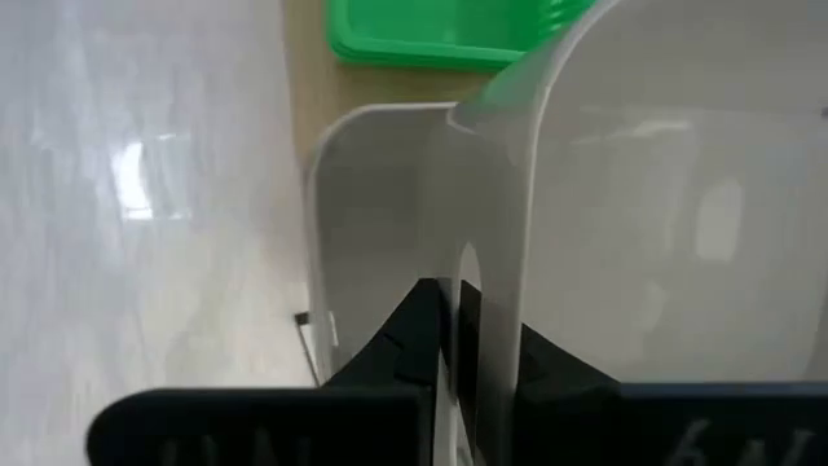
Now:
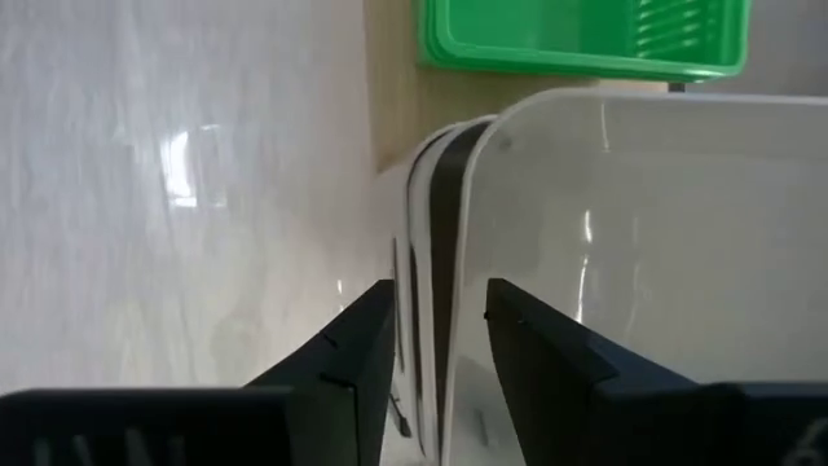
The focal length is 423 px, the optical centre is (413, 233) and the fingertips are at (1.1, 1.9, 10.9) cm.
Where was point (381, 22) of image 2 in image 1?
[303, 22]
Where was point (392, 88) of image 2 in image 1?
[315, 87]
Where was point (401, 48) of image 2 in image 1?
[321, 46]
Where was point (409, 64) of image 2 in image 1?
[328, 61]
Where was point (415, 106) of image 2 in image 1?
[335, 104]
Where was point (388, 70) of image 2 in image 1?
[311, 69]
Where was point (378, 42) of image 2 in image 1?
[301, 41]
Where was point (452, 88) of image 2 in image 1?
[372, 86]
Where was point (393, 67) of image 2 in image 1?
[316, 66]
